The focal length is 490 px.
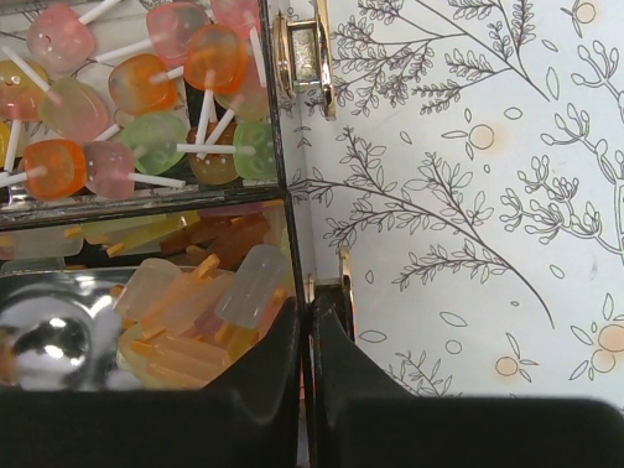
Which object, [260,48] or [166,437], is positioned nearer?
[166,437]

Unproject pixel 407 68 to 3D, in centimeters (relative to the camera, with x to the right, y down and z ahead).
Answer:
(3.5, -6.0, 17.8)

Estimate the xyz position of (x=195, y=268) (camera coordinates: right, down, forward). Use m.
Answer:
(-0.041, 0.012, 0.171)

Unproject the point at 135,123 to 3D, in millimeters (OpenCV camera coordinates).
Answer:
(-65, -41, 180)

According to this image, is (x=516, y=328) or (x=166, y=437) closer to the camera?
(x=166, y=437)

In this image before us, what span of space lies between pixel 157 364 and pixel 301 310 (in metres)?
0.073

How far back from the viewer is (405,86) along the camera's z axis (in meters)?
0.179

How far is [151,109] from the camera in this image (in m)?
0.179

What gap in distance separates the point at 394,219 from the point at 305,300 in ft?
0.206

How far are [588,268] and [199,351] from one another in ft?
0.484

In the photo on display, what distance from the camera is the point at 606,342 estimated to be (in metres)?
0.186

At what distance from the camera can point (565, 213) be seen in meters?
0.181

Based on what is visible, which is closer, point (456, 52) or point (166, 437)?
point (166, 437)

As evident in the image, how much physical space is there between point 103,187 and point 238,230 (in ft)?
0.182

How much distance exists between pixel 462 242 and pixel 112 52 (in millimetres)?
149

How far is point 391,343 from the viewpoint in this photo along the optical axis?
19.2cm

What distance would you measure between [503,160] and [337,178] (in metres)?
0.062

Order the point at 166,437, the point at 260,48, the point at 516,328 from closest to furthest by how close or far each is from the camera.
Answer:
the point at 166,437, the point at 260,48, the point at 516,328

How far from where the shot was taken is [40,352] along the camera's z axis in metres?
0.178

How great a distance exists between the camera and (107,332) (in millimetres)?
178

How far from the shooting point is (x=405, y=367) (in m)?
0.193

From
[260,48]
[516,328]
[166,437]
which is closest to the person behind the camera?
[166,437]

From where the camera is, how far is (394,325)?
19.1 cm
